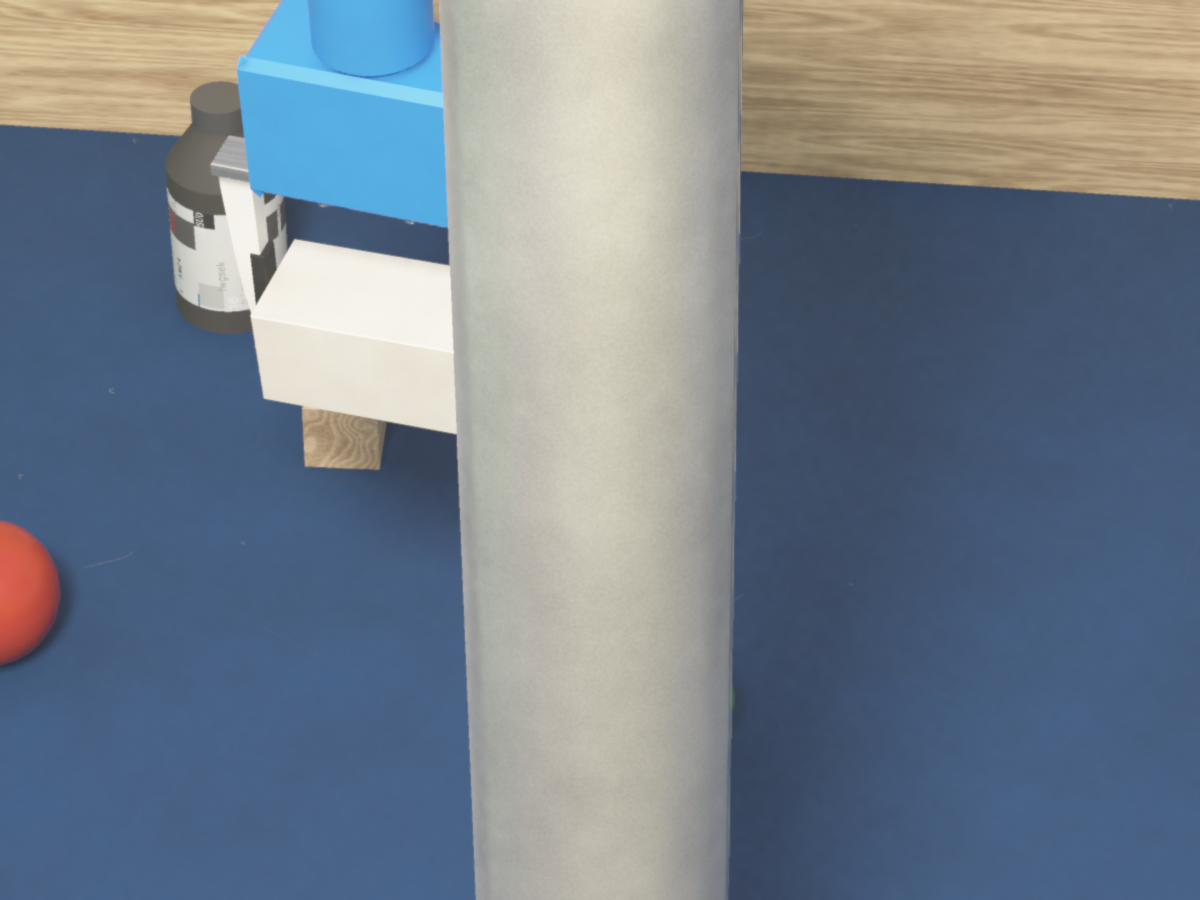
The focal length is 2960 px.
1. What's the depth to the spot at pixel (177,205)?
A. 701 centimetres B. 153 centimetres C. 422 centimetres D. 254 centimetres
B
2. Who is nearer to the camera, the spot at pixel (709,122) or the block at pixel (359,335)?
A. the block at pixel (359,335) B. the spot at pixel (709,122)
B
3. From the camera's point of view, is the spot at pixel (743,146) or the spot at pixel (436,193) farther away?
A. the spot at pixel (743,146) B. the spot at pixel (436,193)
A
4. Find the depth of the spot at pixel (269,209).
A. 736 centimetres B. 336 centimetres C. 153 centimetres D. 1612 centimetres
C
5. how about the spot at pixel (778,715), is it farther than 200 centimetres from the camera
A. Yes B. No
B
